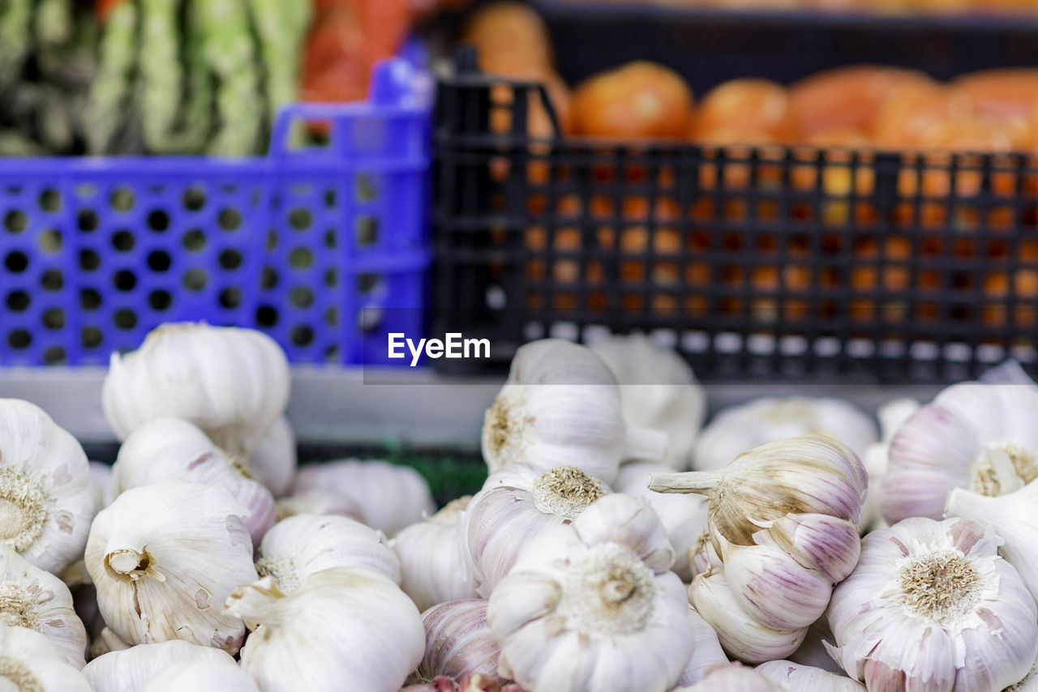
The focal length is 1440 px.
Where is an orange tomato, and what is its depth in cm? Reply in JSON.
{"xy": [632, 104], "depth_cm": 82.3}
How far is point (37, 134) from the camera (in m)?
0.737
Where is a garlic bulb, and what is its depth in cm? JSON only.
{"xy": [775, 540], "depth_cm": 45.9}
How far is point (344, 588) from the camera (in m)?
0.449
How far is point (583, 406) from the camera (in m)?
0.528
